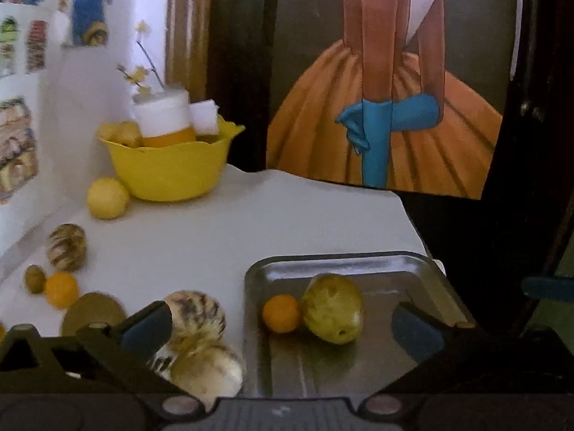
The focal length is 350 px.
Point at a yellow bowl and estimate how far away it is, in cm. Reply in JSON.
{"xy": [179, 172], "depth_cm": 44.0}
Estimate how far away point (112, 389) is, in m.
0.061
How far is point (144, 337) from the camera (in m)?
0.110
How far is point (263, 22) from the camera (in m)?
0.686
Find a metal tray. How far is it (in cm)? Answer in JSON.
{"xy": [295, 365], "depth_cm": 25.5}
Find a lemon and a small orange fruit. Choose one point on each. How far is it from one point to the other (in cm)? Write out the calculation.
Lemon: at (109, 197), depth ≈ 41.1 cm
Small orange fruit: at (282, 313), depth ≈ 27.8 cm
Gap across the image ≈ 24.9 cm
Depth gap = 41.1 − 27.8 = 13.3 cm
Straight-line distance = √(gap across the image² + depth gap²) = √(24.9² + 13.3²) = 28.2 cm
